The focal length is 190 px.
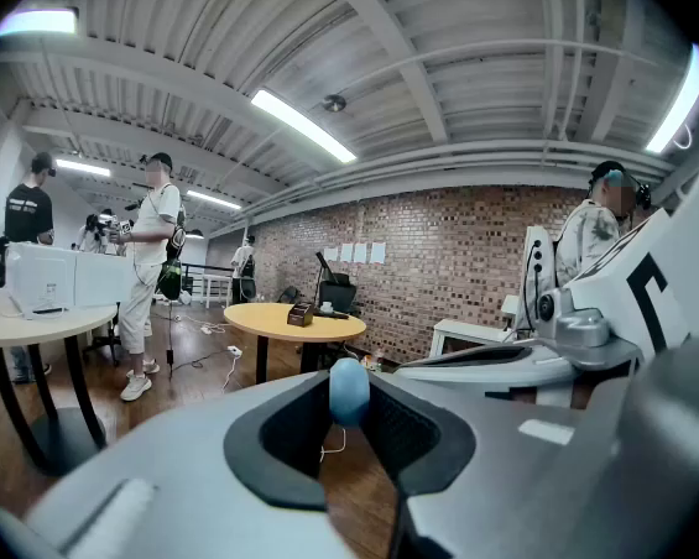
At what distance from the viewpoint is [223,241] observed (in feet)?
15.42

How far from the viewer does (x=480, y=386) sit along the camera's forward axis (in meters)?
0.07

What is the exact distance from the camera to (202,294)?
4032 mm

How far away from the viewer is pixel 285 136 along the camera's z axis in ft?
6.46

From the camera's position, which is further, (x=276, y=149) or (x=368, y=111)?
(x=276, y=149)

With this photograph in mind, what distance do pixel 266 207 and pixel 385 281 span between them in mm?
3518

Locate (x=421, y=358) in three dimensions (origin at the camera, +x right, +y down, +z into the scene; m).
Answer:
(0.895, 0.973, 2.135)

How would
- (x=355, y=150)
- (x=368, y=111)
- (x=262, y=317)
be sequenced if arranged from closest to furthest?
(x=262, y=317) → (x=368, y=111) → (x=355, y=150)

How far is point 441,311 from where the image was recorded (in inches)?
81.57

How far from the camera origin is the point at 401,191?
2500 mm

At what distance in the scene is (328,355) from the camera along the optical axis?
2.13 meters

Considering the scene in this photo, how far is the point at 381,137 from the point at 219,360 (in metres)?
3.44

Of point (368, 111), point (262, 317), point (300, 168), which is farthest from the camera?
point (300, 168)

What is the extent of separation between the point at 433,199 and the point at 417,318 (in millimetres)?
1549

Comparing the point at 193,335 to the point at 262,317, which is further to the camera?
the point at 193,335

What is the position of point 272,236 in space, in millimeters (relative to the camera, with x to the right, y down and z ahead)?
(-1880, -1059, 4319)

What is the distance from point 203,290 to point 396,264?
15.220 feet

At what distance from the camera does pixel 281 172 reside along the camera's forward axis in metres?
3.27

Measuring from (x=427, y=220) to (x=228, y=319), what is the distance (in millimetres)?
2370

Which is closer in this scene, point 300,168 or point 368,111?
point 368,111

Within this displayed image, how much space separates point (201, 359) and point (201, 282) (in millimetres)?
3523

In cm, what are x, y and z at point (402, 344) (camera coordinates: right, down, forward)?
(69.1, 83.9, 229.1)

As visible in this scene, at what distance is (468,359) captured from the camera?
0.10 m
